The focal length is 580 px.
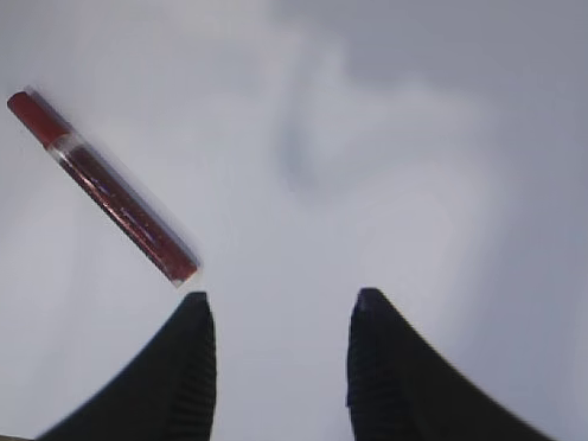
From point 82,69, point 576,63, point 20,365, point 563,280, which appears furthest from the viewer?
point 20,365

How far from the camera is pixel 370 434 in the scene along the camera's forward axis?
10.3 centimetres

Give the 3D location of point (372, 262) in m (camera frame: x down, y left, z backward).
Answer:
(0.020, -0.037, -0.278)

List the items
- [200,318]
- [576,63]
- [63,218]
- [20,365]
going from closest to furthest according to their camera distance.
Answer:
[200,318] → [576,63] → [63,218] → [20,365]

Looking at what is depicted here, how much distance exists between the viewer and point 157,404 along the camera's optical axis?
0.259 ft

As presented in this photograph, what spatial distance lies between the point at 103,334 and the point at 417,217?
0.186m

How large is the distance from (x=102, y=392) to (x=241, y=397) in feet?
0.798

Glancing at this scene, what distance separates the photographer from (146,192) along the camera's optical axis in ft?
0.987

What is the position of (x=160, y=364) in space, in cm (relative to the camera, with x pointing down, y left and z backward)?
(2.2, 2.0, -8.9)

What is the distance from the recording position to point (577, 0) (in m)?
0.230

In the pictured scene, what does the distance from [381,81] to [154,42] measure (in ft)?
0.370

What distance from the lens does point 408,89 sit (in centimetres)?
25.4

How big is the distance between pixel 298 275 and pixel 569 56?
0.504 feet

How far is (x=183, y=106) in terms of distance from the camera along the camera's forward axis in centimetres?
28.4

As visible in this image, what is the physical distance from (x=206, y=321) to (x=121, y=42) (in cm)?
22.1

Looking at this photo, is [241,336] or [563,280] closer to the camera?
[563,280]

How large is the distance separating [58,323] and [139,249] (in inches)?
2.84

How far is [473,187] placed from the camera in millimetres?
257

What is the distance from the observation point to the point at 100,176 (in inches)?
11.69

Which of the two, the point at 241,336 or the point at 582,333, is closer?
the point at 582,333

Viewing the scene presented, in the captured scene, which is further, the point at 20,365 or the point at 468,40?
the point at 20,365

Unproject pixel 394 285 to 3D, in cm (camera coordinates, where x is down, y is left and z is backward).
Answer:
(3.0, -4.7, -27.8)

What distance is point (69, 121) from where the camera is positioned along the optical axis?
30.3 cm
